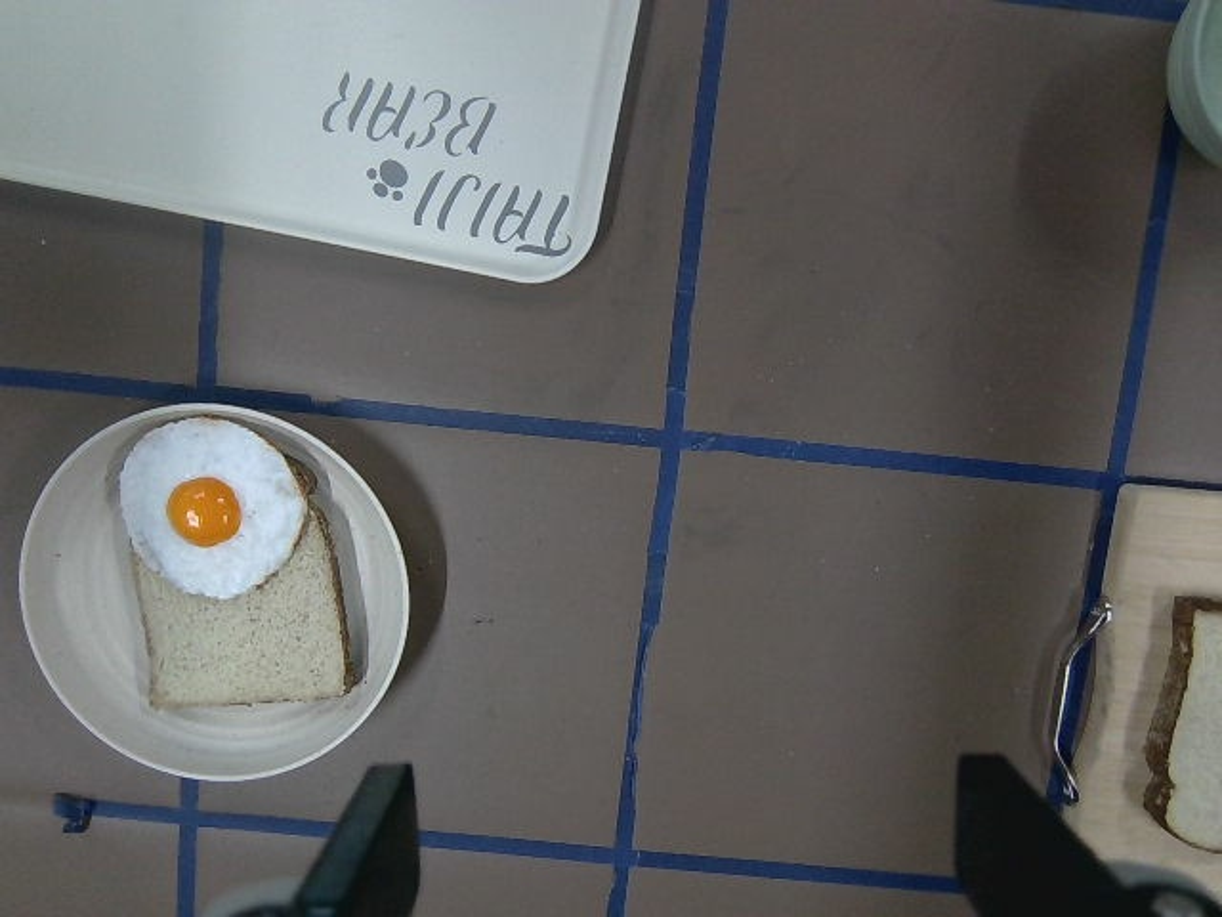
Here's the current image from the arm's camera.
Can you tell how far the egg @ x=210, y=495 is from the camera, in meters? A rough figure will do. I'd estimate 0.44 meters.
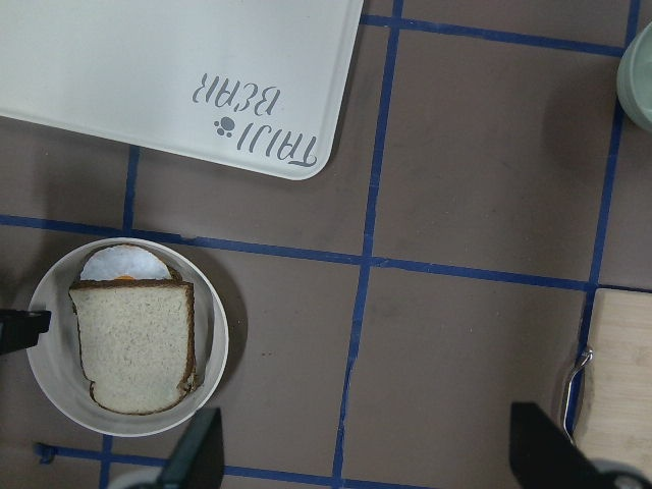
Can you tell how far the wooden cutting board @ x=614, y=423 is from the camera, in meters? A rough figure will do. I'd estimate 0.49 meters.
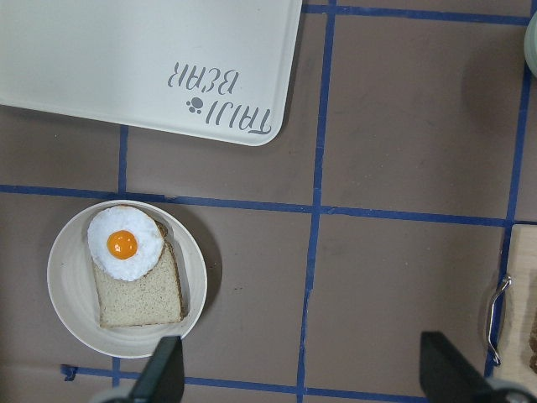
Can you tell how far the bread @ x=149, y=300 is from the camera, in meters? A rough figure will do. I'd estimate 0.49 meters.
